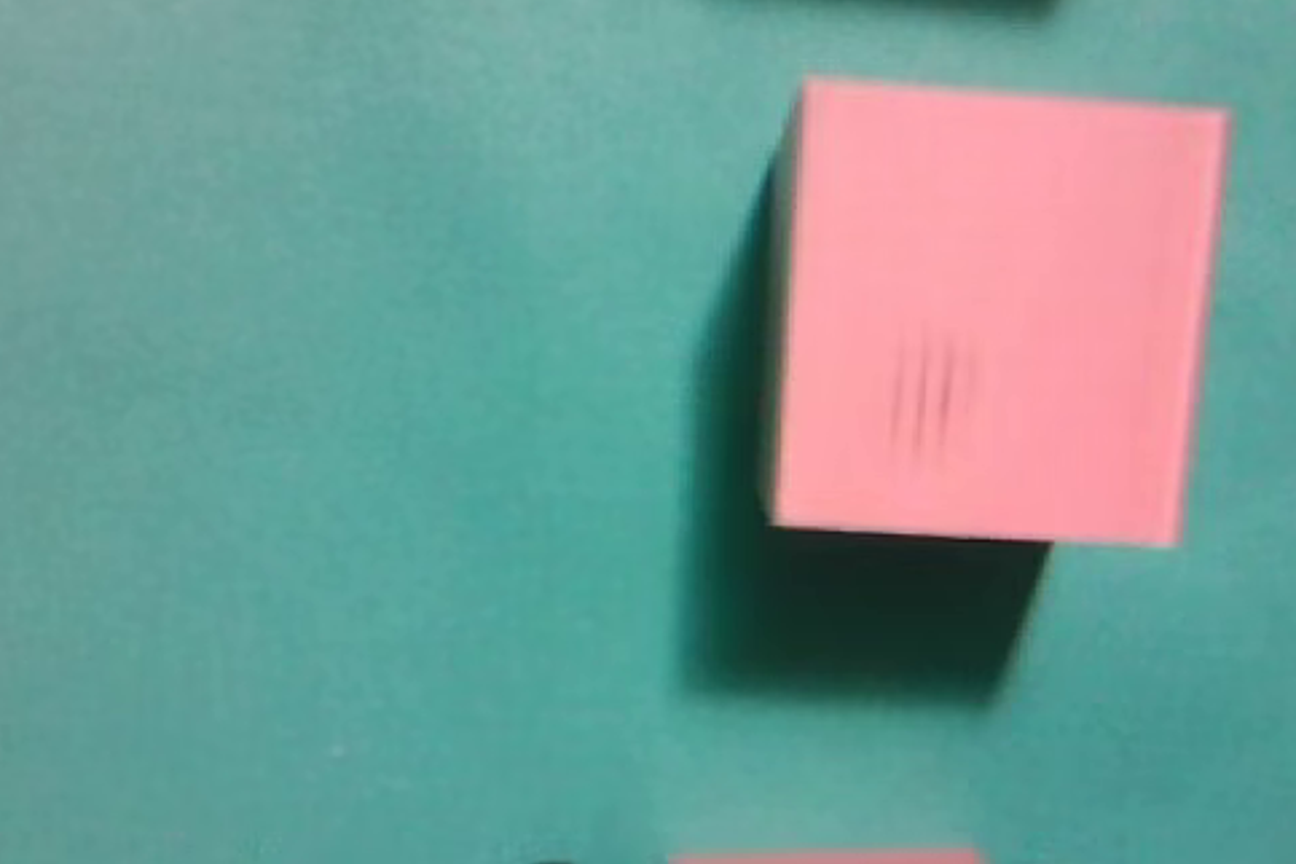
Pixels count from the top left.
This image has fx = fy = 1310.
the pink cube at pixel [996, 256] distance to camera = 9.2 cm.
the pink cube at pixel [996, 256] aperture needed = 3.0 cm.
